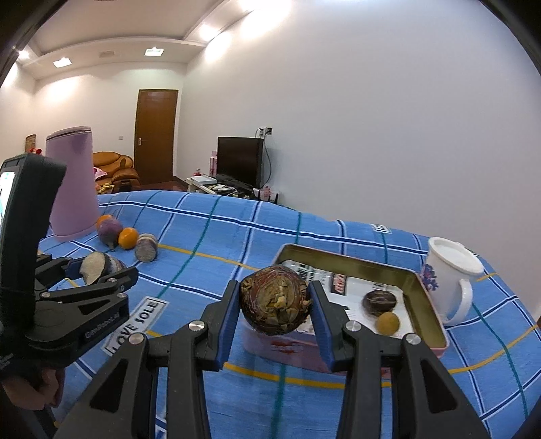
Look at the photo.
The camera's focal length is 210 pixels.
The brown round fruit at pixel (275, 298): how wide? I need it in m. Format: JSON
=> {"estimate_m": 0.037}
Please tell me the depth of the brown round fruit at pixel (275, 298) as seen from the camera. I need it in m. Format: JSON
=> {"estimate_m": 0.100}
Where along the depth axis is the white mug at pixel (444, 287), counting from the camera? I need it in m. Format: JSON
=> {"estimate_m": 0.190}
